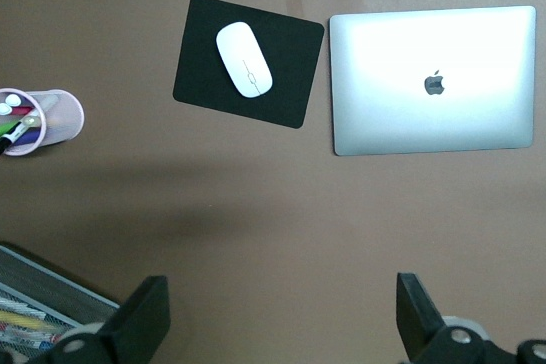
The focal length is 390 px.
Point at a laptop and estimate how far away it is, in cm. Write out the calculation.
Pixel: (431, 81)
Edges: (332, 85), (533, 76)
Size in the image = sqrt((533 - 332)**2 + (85 - 76)**2) = 201 px
True size ~ 30.1 cm
Depth = focal length * true size / size in the image = 390 * 30.1 / 201 = 58.4 cm
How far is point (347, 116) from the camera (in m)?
0.590
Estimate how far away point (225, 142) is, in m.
0.609
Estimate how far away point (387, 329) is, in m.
0.643
